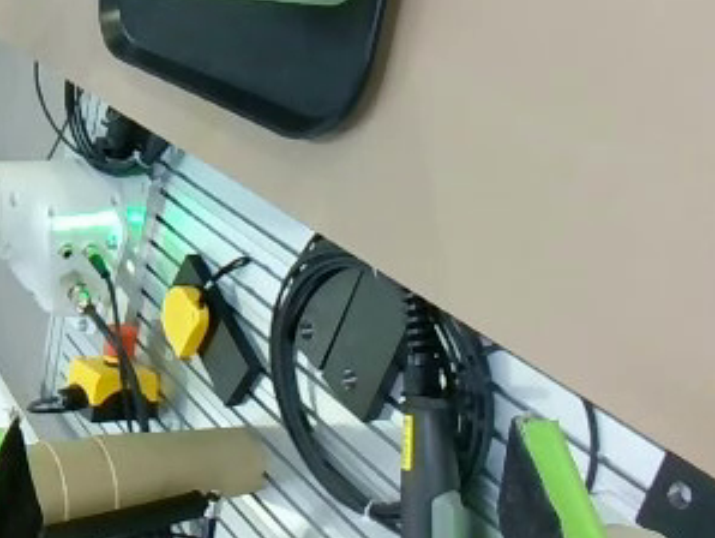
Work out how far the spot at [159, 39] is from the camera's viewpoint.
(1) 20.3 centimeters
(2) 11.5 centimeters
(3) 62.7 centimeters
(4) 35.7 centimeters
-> 3
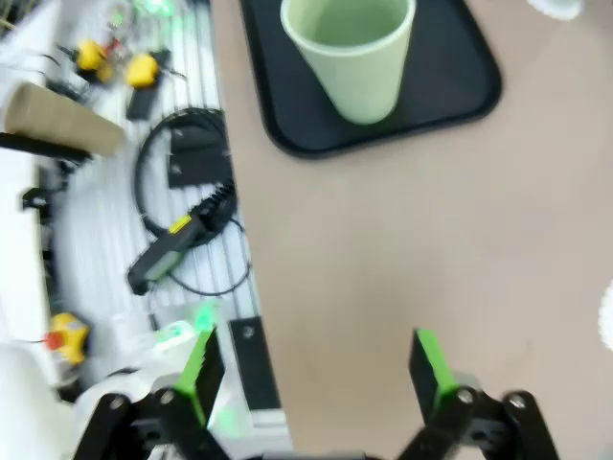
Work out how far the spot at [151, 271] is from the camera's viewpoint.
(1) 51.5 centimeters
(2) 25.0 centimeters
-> 1
